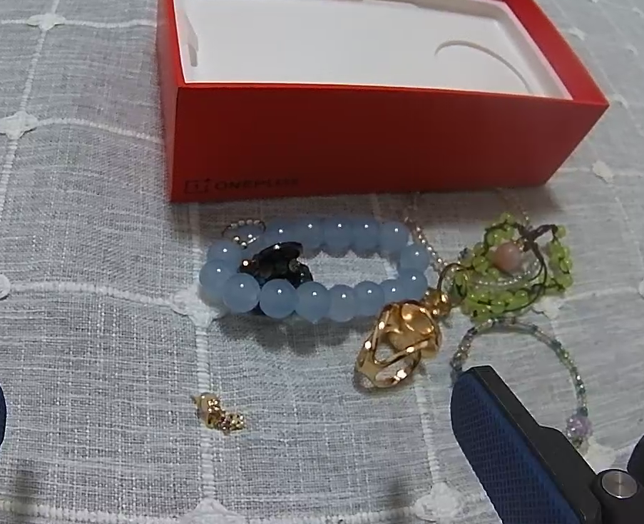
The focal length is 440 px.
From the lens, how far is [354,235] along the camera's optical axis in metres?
0.19

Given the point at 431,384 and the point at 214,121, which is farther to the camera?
the point at 431,384

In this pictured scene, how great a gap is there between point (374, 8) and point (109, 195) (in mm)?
138

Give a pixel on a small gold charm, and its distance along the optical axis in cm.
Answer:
[219, 412], 14.8 cm

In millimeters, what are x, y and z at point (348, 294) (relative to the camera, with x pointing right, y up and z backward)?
(9, -10, -166)

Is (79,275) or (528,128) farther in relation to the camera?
(528,128)

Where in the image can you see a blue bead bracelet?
(303, 297)

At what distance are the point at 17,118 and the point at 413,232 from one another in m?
0.16

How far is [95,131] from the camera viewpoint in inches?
7.18

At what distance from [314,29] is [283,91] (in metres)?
0.06

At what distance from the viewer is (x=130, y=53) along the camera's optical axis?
0.21m

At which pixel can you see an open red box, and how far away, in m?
(374, 150), 0.185 m

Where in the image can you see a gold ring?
(399, 347)

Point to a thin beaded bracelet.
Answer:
(567, 375)

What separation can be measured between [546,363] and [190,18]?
189 millimetres

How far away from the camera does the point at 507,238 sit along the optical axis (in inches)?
7.67

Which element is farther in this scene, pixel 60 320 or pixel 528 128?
pixel 528 128

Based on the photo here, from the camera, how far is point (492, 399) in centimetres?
10.2

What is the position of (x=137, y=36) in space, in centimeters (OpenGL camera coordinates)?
(-8.4, 10.4, -21.5)

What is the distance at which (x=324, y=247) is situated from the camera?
0.19 meters

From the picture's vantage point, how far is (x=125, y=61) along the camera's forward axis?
0.674 feet

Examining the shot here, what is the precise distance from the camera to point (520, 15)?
233 mm

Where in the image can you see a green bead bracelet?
[513, 275]
